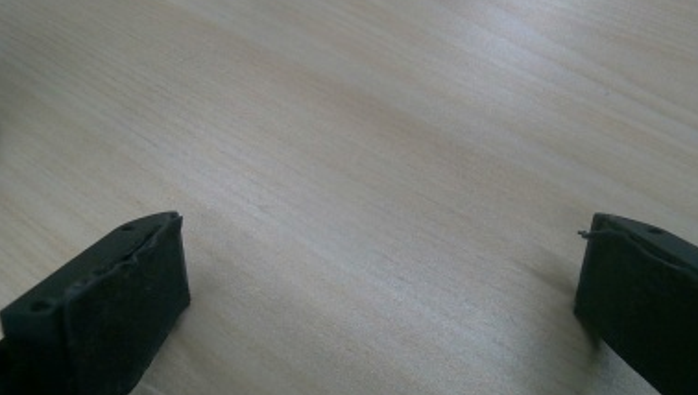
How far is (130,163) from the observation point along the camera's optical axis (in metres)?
0.113

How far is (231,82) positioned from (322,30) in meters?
0.037

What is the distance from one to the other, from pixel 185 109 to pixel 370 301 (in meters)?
0.080

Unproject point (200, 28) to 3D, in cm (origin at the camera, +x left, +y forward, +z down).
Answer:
(5.2, 13.8, -5.9)

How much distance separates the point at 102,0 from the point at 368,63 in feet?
0.333

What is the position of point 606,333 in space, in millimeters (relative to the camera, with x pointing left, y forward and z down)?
(-49, 76, 26)

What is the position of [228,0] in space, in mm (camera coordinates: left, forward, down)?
(44, 145, -72)

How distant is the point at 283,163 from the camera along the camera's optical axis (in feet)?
0.374

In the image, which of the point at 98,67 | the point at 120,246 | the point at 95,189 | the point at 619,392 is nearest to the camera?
the point at 120,246

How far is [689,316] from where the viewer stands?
59 millimetres

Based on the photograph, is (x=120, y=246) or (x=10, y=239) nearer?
(x=120, y=246)

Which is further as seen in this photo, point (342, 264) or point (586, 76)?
point (586, 76)

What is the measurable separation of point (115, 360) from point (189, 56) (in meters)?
0.102

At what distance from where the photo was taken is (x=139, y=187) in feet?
0.360

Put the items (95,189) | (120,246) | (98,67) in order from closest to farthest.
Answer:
(120,246) < (95,189) < (98,67)

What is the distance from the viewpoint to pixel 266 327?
9.4 cm

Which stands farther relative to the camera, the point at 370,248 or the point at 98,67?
the point at 98,67

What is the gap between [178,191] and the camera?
10.9 cm

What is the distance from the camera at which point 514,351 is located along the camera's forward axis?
0.092 m

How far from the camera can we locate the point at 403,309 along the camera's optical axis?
96 mm

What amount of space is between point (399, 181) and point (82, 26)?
0.124m

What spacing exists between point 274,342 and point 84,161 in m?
0.076

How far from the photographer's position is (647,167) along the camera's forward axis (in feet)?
0.378
